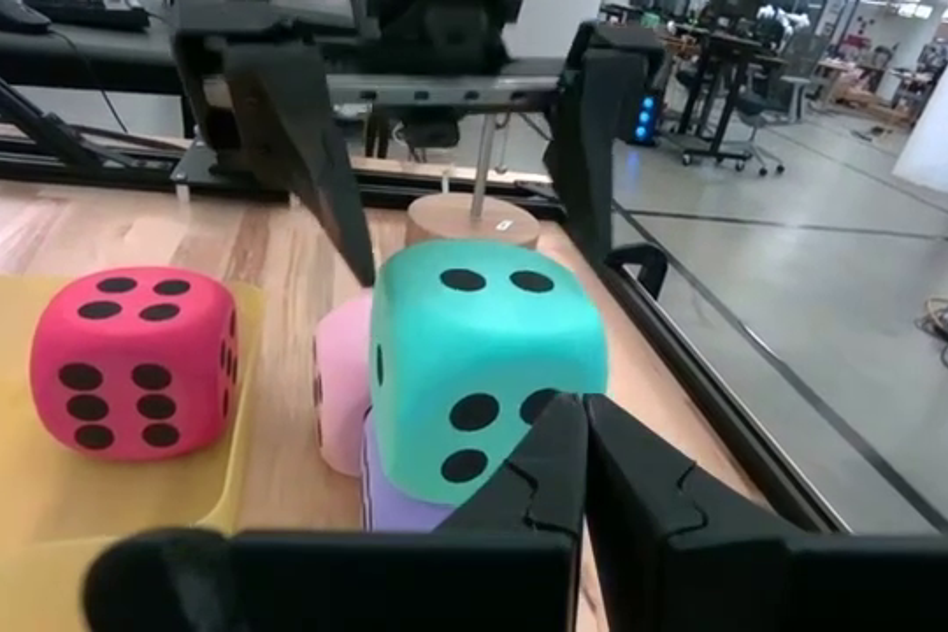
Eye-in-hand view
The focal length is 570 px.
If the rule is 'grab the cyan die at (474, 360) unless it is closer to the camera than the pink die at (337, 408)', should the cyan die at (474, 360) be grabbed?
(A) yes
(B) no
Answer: (B) no
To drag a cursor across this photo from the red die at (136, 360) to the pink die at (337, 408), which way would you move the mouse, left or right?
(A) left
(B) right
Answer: (B) right
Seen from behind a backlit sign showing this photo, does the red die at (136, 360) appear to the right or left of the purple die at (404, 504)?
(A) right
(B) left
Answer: (A) right
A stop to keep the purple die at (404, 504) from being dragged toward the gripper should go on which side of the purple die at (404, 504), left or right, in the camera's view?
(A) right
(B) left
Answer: (A) right
